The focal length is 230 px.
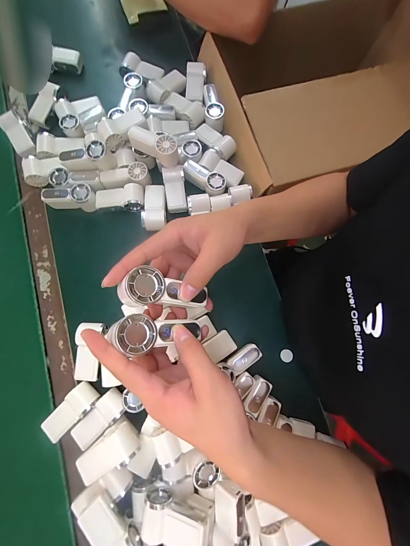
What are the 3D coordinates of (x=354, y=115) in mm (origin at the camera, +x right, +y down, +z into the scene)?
(337, -355, 513)

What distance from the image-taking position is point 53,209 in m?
0.444

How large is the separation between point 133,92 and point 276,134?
12.71 inches

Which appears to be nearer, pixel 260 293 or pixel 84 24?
pixel 260 293

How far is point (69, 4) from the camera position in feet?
1.826

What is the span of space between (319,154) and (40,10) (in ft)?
2.638

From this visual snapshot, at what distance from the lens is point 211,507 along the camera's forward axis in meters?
0.317

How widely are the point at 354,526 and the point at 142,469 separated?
0.943 feet

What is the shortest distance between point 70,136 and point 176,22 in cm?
36.0

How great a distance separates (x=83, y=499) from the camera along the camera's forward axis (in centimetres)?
34.3

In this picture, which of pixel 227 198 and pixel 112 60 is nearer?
pixel 227 198

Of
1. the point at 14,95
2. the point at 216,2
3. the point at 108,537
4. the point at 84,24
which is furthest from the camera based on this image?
the point at 84,24

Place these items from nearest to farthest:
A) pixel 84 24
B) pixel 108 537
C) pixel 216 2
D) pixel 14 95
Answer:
pixel 108 537 < pixel 216 2 < pixel 14 95 < pixel 84 24

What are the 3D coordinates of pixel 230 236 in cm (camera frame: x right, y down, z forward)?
(2.8, -4.0, 25.1)

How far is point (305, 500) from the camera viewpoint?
21.7cm

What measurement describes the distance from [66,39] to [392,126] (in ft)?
2.732

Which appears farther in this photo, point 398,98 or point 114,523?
point 398,98

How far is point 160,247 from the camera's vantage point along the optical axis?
0.249m

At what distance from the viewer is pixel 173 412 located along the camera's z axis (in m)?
0.205

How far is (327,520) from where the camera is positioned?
22.1cm

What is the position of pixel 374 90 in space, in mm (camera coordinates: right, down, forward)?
(351, -378, 470)

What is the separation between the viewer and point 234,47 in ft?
1.519

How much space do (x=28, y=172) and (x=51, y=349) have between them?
335 millimetres
